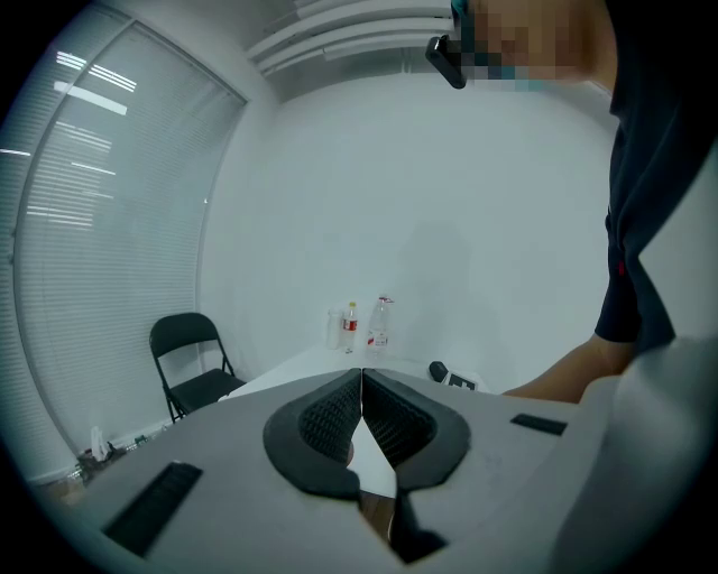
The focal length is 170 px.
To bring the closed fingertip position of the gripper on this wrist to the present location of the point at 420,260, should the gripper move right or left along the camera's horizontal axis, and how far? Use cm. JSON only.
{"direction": "right", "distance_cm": 25.7}

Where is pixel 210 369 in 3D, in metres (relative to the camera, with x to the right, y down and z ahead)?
(-1.085, 0.601, 0.910)

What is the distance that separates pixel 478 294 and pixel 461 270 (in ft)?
0.426

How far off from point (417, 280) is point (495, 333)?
439mm

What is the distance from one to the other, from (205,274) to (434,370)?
4.632ft

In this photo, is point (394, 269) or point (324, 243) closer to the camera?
point (394, 269)

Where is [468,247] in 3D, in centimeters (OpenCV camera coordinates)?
(47.6, -17.4, 66.5)

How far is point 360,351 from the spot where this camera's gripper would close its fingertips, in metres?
0.737

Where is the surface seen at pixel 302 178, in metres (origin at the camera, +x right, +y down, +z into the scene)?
(-0.355, -0.660, 0.902)

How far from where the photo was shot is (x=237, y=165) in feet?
2.993

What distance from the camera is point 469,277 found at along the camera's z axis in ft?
2.187

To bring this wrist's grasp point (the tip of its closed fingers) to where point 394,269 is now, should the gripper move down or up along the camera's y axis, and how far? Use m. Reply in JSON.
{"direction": "up", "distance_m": 0.130}

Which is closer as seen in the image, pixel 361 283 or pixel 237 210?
pixel 361 283

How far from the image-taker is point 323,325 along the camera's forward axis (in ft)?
2.777

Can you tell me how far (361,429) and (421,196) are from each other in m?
0.915

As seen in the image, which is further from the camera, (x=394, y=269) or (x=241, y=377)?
(x=241, y=377)

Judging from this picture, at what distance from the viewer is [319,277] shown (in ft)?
2.813

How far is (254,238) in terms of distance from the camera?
3.286 ft

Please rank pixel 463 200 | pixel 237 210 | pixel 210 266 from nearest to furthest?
1. pixel 463 200
2. pixel 210 266
3. pixel 237 210

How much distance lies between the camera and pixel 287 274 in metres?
0.913

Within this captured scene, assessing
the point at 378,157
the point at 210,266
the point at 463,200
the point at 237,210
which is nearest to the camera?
the point at 463,200

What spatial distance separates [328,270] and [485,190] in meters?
0.869

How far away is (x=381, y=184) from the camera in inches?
30.25

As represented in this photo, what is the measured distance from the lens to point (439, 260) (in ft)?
2.302

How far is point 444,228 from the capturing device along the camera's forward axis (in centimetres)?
69.1

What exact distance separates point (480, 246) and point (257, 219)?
130.8cm

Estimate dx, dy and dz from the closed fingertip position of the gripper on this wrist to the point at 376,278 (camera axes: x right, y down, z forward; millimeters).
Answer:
(65, -90, 667)
